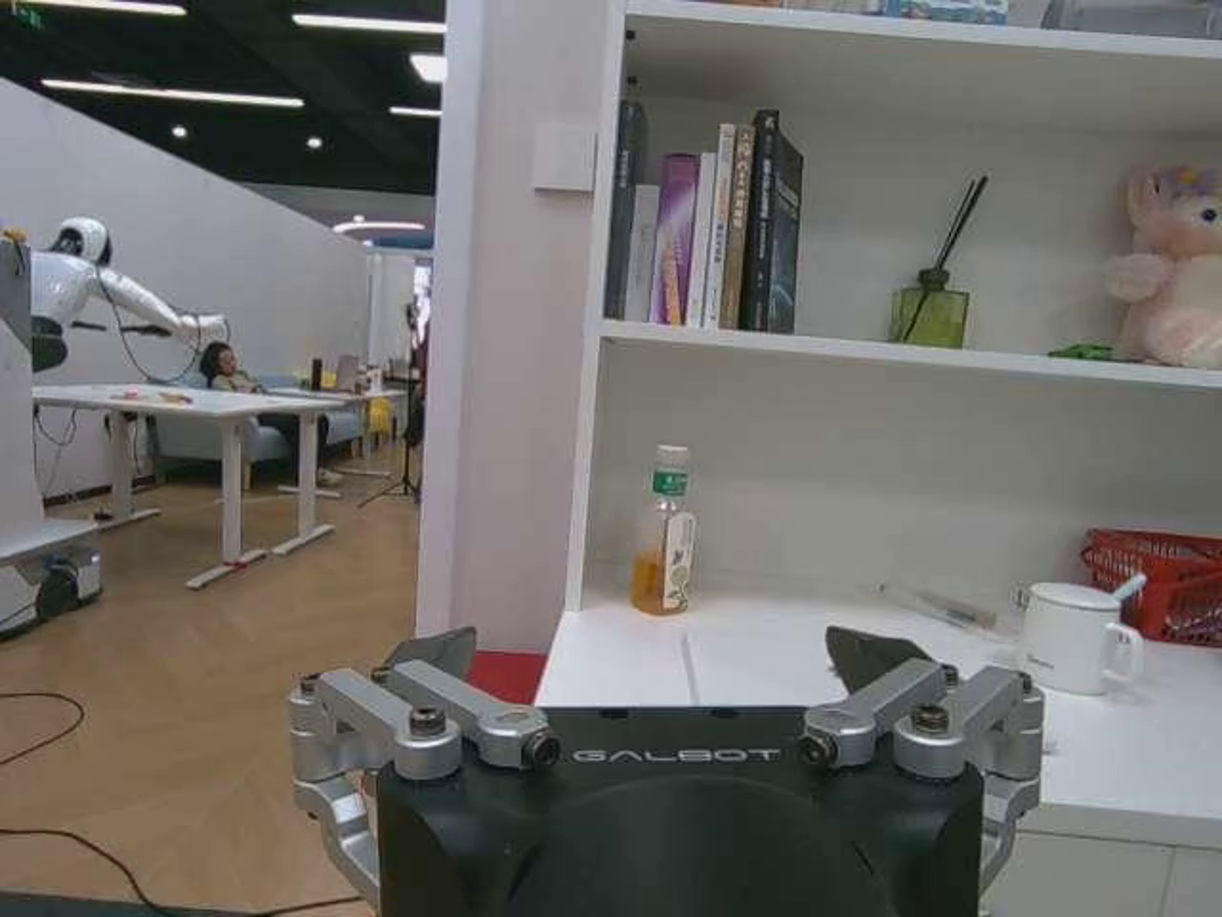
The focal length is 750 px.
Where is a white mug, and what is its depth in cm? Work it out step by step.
Position in the image: (1075, 644)
Opposite edges: (1074, 692), (1092, 589)
Span in the image = sqrt((1092 - 1074)^2 + (692 - 589)^2) = 105 px
Real span ≈ 10.8 cm
Depth = focal length * real span / span in the image = 750 * 10.8 / 105 = 77.1 cm
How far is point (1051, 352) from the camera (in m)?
1.045
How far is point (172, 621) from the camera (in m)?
2.697
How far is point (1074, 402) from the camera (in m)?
1.073
